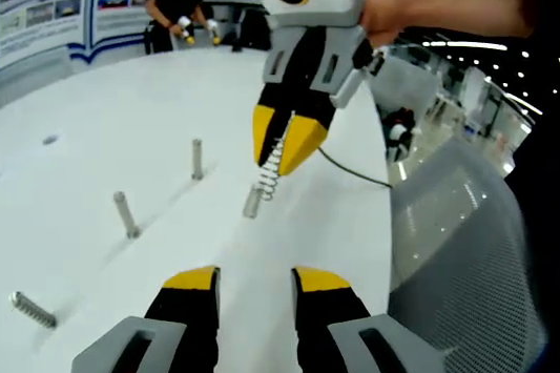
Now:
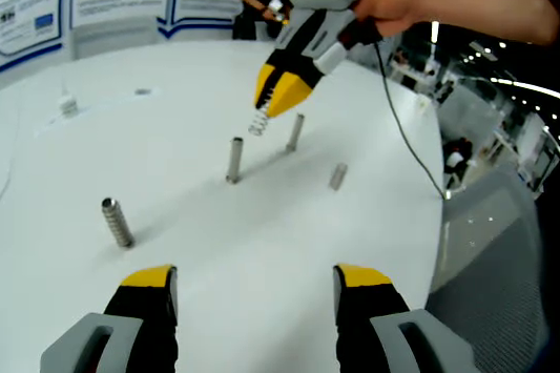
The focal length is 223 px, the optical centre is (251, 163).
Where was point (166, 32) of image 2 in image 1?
[86, 57]
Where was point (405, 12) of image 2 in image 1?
moved
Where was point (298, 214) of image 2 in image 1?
[210, 261]
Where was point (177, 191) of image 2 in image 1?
[82, 259]
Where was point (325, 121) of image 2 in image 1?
[239, 130]
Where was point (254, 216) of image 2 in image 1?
[161, 275]
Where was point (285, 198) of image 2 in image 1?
[193, 243]
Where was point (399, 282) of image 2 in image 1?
hidden
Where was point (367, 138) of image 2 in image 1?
hidden
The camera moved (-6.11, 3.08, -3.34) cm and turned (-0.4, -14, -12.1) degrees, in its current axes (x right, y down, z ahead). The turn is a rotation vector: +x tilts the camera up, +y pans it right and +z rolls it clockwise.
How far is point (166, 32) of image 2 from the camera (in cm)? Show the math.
Match in image 1: (86, 57)
Lens distortion: too large to triangulate
Depth ≈ 184.0 cm
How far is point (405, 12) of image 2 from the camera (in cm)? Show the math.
Match in image 1: it moved, so can't triangulate
Depth ≈ 15.5 cm
